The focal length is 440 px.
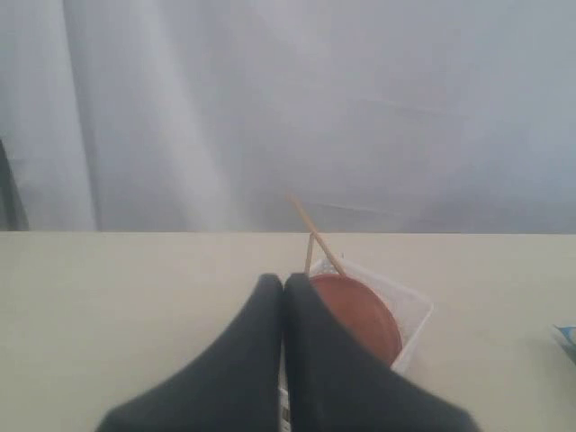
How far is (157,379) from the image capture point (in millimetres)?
490

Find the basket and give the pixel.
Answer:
(414, 310)

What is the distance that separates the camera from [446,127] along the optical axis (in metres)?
1.034

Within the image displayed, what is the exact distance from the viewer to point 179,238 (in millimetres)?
754

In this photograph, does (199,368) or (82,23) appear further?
(82,23)

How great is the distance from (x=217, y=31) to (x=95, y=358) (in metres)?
0.631

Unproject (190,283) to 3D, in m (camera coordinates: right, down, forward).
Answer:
(-0.140, 0.127, 0.644)

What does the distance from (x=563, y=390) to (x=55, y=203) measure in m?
0.934

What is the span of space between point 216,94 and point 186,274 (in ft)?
1.392

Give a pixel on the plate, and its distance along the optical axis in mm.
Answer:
[360, 310], 520 mm

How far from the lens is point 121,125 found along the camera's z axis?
886 millimetres

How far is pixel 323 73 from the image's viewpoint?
946 mm

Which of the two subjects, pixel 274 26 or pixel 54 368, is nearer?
pixel 54 368

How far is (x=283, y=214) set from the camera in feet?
3.614

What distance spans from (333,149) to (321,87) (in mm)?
151

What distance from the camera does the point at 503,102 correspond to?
101.2cm

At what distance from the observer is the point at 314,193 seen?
3.567 ft

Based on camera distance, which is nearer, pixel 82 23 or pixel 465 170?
pixel 82 23

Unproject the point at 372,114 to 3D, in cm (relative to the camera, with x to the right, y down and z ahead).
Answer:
(19.3, -18.5, 100.5)
